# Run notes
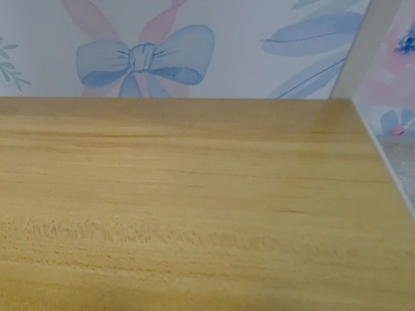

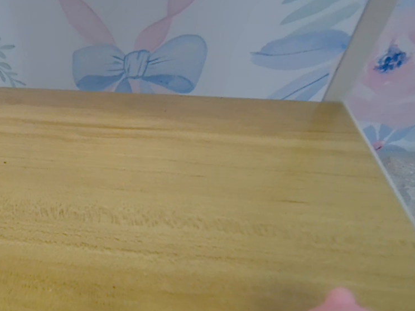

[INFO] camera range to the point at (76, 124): 19 cm
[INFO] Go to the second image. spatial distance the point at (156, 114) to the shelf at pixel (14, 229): 10 cm
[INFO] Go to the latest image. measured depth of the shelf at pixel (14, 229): 14 cm
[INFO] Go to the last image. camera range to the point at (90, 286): 13 cm
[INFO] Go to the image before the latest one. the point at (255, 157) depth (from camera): 19 cm
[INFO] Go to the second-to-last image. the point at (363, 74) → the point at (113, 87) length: 27 cm
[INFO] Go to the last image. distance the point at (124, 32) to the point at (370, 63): 25 cm
